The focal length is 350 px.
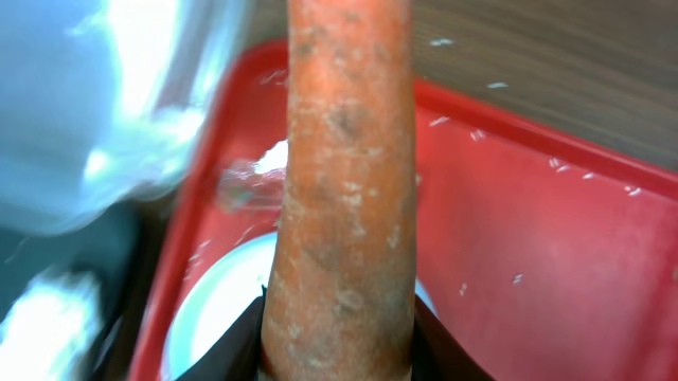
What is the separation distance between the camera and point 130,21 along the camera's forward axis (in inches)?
9.00

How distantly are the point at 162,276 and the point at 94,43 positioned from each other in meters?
0.16

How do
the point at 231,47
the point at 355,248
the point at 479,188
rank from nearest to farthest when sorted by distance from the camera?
the point at 355,248, the point at 231,47, the point at 479,188

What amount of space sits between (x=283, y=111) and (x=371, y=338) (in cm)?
19.1

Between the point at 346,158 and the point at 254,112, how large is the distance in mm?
178

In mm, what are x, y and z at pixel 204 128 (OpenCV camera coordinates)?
(-88, -41, 224)

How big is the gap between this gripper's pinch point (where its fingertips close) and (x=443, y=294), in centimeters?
18.1

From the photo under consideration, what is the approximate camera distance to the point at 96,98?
232 millimetres

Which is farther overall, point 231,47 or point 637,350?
point 637,350

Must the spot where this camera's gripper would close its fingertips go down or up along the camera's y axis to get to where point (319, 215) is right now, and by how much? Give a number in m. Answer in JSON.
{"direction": "up", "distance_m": 0.029}

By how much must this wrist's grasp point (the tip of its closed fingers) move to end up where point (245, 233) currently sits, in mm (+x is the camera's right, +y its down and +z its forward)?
(-66, -4, 147)

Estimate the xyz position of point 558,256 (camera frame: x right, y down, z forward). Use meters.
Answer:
(0.163, 0.049, 0.254)

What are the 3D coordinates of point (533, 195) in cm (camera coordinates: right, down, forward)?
(14.1, 0.3, 24.9)

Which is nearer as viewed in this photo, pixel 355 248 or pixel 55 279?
pixel 355 248

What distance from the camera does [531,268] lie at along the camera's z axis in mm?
254

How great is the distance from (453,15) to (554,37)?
75 mm

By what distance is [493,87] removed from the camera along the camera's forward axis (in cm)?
24.4

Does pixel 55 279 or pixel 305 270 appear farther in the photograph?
pixel 55 279

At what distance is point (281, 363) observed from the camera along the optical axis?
0.07 m

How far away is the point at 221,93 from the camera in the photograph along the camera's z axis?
22.1 centimetres

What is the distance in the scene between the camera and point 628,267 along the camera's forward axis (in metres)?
0.26

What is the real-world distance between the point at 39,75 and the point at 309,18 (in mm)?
249

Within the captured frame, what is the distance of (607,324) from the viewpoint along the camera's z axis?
26.1 cm

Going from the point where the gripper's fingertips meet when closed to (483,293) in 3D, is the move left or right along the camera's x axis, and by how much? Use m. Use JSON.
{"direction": "right", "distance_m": 0.108}

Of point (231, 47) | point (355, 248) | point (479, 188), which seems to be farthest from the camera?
point (479, 188)

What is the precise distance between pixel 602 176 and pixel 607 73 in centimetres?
7.5

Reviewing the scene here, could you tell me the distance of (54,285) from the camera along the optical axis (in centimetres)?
23.1
